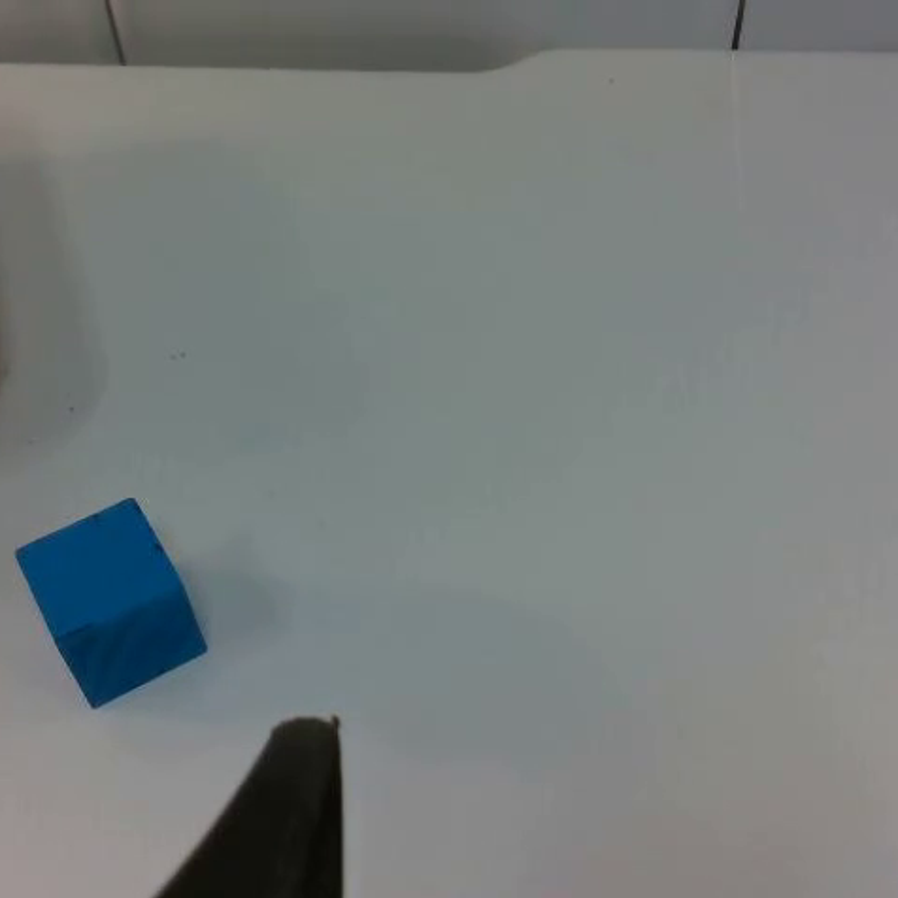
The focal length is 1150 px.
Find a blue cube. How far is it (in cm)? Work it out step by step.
Location: (110, 600)
Edges: (74, 522), (152, 679)
Apparent size = √((152 − 74)² + (679 − 522)²) = 175 px
Real size ≈ 6.8 cm
Distance from the camera = focal length × real size ÷ apparent size = 1150 × 6.8 ÷ 175 = 44.7 cm
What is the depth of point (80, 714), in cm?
44.2
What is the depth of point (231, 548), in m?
0.488
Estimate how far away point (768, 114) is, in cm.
66.2
